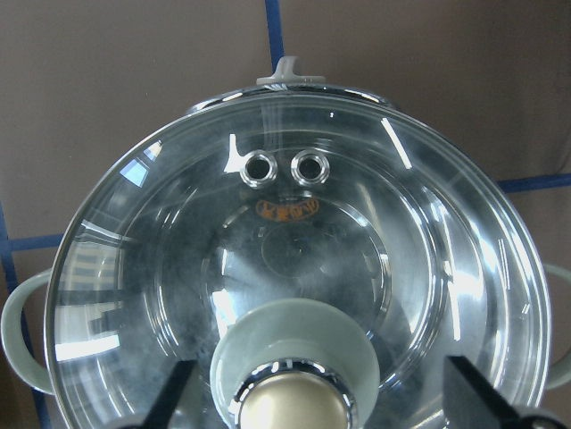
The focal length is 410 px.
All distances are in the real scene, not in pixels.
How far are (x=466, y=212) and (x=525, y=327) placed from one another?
6.1 cm

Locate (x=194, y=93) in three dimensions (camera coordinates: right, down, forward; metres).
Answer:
(-0.073, -0.090, 0.313)

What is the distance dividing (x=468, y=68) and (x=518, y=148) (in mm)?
72

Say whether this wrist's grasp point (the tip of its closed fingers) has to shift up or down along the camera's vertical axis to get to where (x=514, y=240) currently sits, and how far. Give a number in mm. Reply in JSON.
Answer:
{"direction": "up", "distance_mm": 47}

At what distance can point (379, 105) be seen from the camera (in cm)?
18.4

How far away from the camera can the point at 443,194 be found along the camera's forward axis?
19.8 cm

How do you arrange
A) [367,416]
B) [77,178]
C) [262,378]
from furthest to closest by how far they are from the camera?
[77,178] → [367,416] → [262,378]

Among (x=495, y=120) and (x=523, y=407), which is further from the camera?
(x=495, y=120)

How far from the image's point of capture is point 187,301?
0.246 meters

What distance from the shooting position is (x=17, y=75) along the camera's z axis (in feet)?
1.028

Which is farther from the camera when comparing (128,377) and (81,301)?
(128,377)

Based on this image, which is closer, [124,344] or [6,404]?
[124,344]

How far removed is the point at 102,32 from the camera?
0.307 meters

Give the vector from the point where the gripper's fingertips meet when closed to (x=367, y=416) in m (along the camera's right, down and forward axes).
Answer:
(0.019, 0.021, 0.002)

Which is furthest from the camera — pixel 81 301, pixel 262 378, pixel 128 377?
pixel 128 377

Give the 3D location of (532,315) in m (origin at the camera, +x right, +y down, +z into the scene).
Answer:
(0.112, 0.048, 0.191)

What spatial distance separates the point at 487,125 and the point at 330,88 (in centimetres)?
17.8

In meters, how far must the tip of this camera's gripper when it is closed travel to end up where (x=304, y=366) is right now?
0.020

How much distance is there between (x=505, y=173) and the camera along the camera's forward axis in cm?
31.7

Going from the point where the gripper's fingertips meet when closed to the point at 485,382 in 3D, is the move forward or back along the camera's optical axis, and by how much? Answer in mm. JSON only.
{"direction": "back", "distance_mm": 35}

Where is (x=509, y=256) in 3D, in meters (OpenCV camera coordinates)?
(0.101, 0.020, 0.189)

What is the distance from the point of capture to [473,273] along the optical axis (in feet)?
0.686

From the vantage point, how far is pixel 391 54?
0.305m

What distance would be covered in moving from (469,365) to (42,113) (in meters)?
0.335

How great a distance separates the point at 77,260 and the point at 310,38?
219 millimetres

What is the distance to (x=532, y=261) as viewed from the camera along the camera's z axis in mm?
184

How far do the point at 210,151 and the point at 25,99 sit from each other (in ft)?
0.692
